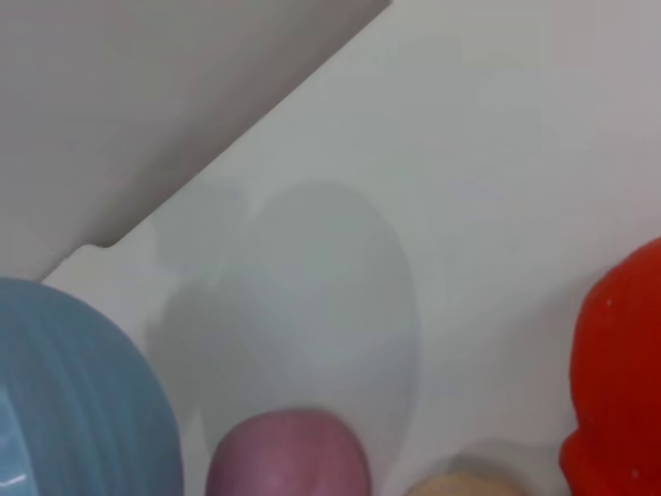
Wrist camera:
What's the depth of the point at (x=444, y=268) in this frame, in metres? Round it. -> 0.25 m
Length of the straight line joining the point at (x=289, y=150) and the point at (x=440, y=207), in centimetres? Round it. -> 11 cm
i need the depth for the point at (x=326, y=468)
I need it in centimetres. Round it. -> 23 cm
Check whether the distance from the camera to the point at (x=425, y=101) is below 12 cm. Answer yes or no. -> No
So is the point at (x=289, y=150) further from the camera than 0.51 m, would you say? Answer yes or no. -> No
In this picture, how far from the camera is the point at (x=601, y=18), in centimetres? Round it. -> 22 cm
